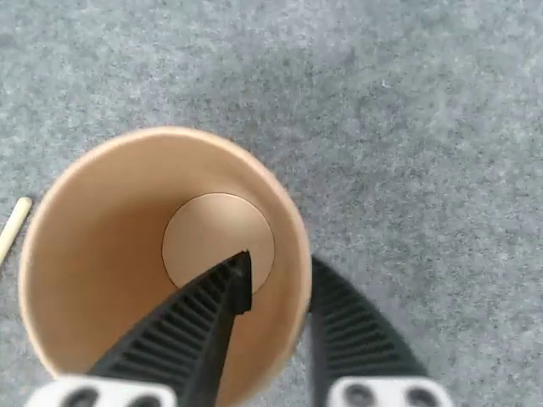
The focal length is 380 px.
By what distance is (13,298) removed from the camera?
7.44 inches

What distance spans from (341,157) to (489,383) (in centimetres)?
12.5

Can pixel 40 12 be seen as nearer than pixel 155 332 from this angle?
No

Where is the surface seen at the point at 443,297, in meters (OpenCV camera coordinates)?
(0.082, 0.045, 0.180)

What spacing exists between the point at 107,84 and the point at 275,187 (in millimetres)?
125

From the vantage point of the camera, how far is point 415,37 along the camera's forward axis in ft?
0.611

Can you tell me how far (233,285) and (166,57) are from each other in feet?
0.417

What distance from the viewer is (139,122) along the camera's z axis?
7.50 inches

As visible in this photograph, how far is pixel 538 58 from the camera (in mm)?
183

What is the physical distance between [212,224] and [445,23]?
148 millimetres

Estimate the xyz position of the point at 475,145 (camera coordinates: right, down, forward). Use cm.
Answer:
(9.9, -2.6, 18.3)

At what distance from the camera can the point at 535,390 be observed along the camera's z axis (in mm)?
177

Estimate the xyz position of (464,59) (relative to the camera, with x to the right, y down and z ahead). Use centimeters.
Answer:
(9.4, -6.7, 18.5)

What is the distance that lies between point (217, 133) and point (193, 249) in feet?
0.190

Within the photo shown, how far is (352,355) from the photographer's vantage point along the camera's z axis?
87mm

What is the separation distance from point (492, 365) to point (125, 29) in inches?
9.37

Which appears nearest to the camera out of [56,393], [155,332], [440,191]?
[56,393]

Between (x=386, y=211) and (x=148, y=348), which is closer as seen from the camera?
(x=148, y=348)

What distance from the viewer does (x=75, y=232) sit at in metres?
0.126

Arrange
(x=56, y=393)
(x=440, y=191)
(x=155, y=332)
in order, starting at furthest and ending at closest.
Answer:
1. (x=440, y=191)
2. (x=155, y=332)
3. (x=56, y=393)

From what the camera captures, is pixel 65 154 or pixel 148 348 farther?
pixel 65 154

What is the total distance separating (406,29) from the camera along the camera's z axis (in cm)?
18.6

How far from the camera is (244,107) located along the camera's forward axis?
18.9cm
